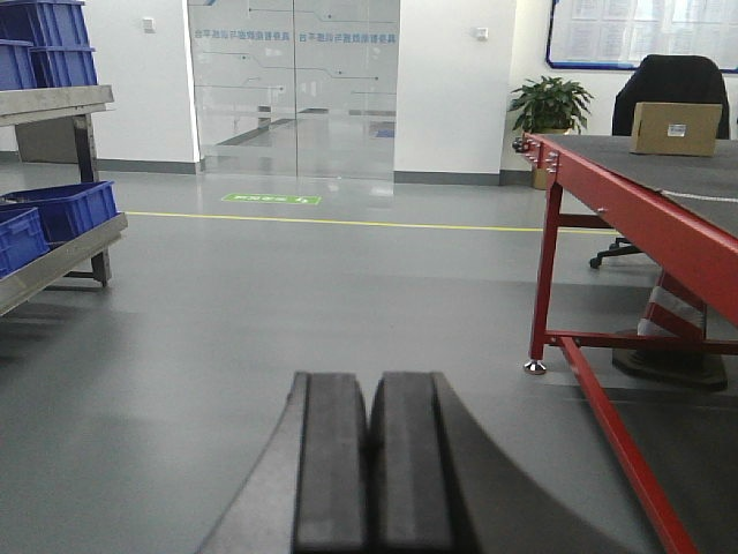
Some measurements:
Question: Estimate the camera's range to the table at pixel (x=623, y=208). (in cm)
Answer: 120.6 cm.

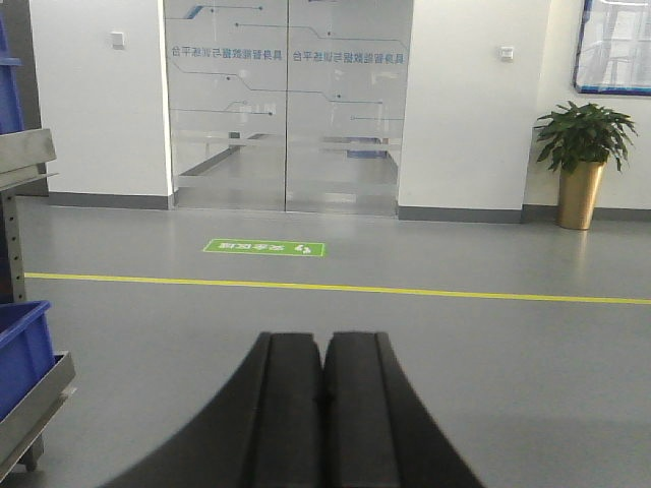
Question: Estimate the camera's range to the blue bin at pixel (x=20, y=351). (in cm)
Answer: 101.9 cm.

